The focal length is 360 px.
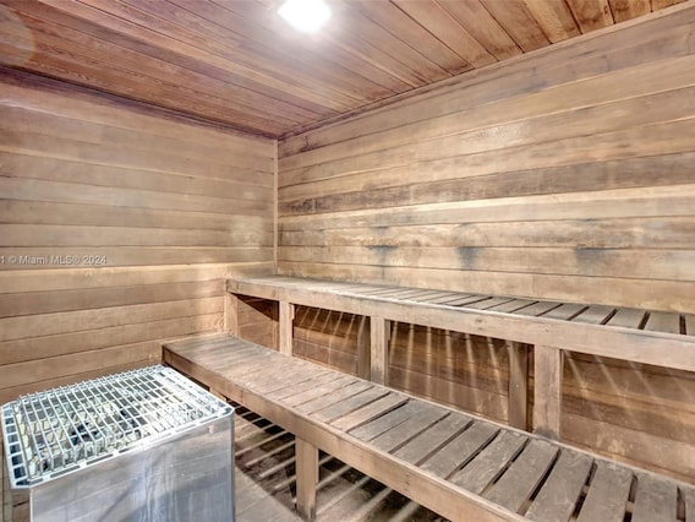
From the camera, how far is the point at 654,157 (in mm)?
1553

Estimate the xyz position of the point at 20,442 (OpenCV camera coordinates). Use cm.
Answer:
(-96, 53, 105)

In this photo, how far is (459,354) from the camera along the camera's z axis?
2.19 metres

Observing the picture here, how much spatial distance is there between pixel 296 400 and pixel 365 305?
0.58 m

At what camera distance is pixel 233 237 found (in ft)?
10.0

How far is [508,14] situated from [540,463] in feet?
5.83

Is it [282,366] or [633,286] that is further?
[282,366]

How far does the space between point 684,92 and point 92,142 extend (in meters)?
3.10

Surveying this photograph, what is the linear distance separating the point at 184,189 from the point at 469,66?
2.11 meters

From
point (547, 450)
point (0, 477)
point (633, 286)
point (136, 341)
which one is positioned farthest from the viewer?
point (136, 341)

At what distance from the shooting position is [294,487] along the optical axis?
71.8 inches

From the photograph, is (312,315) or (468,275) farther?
(312,315)

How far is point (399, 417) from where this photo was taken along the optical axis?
157 centimetres

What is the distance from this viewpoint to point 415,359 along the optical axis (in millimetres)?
2399

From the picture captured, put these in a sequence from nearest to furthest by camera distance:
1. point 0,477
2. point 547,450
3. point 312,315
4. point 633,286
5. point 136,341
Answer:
point 547,450, point 633,286, point 0,477, point 136,341, point 312,315

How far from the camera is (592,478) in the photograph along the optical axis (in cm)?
119

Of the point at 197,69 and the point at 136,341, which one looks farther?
the point at 136,341

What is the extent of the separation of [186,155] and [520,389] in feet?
8.80

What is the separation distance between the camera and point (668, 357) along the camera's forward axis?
113 cm

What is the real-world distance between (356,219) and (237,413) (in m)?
1.64

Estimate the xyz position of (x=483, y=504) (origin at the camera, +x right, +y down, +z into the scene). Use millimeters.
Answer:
(391, 697, 1053)

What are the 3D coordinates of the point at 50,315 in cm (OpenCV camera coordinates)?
(-180, 33, 217)

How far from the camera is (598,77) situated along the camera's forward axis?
5.52ft
